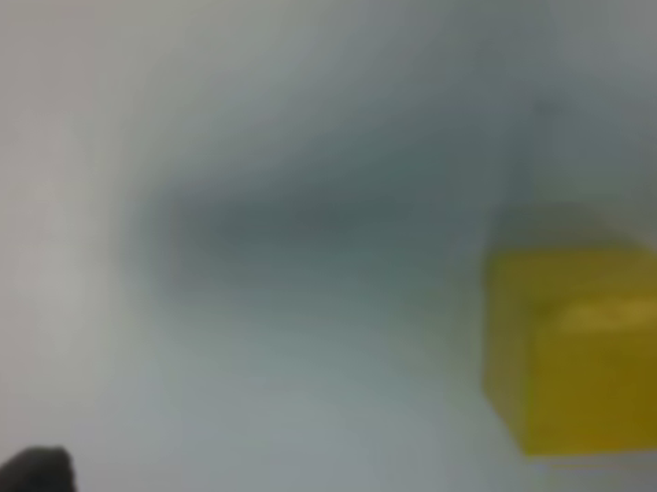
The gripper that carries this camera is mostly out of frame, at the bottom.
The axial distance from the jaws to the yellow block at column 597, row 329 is 2.8 inches.
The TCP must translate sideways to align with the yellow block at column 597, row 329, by 2.1 inches right.
